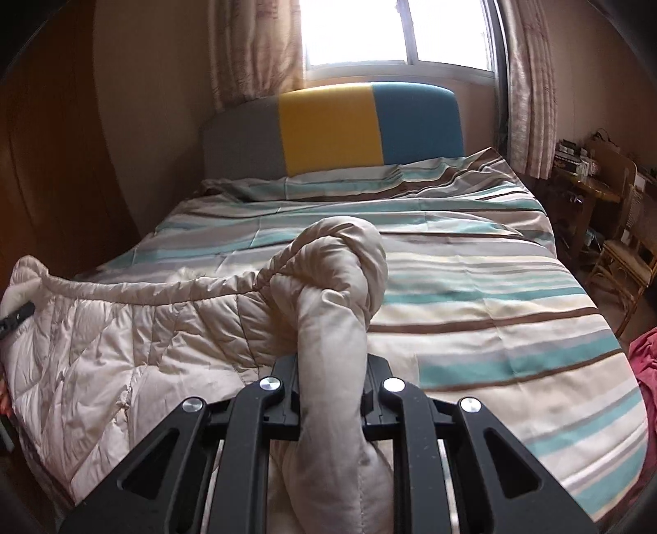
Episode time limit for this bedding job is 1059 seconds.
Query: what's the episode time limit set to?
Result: 1059 seconds
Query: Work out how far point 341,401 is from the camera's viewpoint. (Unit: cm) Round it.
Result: 7 centimeters
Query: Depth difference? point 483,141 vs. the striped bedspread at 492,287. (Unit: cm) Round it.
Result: 74 centimeters
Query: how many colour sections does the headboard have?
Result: The headboard has three colour sections.
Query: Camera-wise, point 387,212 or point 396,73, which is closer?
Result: Point 387,212
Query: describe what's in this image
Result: A black gripper holds a fold of a cream quilted cover over a bed with a striped sheet, with a window and curtains behind the headboard.
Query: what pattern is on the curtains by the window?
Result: plaid / checked
